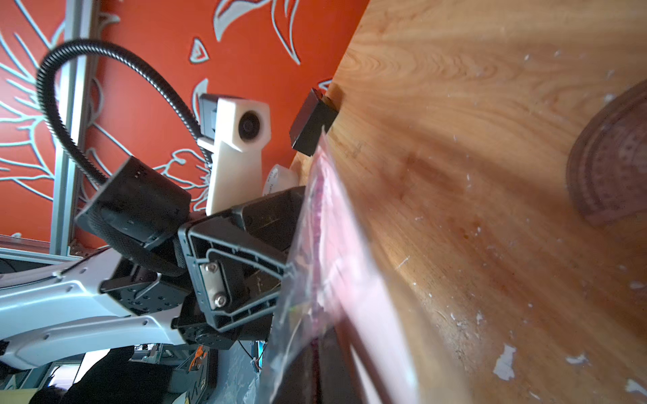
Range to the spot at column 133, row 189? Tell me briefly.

Roughly 175 millimetres from the viewpoint.

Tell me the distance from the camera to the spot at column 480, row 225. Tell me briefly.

169 millimetres from the camera.

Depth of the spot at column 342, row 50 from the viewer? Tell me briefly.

Maybe 507 millimetres.

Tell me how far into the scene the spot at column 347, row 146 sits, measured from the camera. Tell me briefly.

Around 359 millimetres.

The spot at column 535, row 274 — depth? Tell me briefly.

About 136 millimetres from the camera.

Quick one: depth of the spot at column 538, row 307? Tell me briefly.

132 millimetres, roughly.

